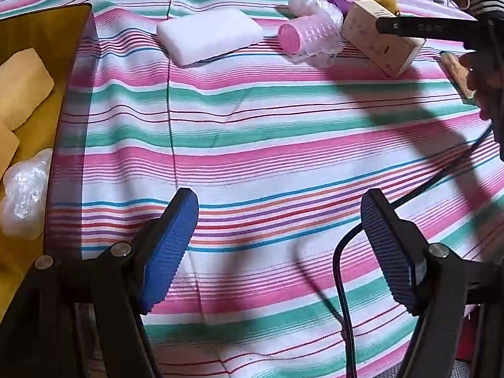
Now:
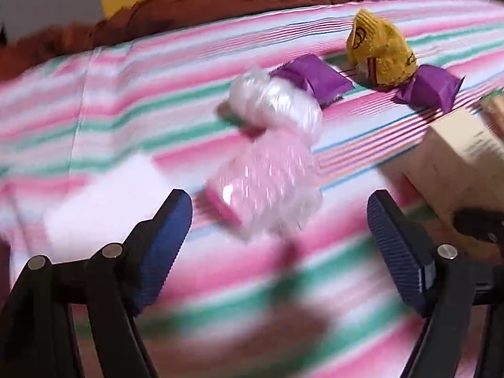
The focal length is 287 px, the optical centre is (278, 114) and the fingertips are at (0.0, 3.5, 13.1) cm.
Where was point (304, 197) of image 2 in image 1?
[328, 54]
